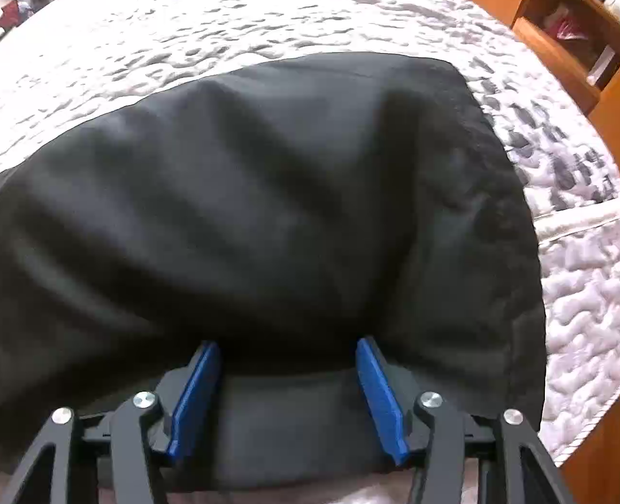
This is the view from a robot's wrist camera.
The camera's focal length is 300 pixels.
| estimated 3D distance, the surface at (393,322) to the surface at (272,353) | 2 inches |
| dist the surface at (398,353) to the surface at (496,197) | 3 inches |
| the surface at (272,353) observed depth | 4 inches |
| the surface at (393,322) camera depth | 4 inches |
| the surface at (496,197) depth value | 4 inches |
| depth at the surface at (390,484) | 4 inches |
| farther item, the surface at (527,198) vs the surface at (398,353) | the surface at (527,198) |
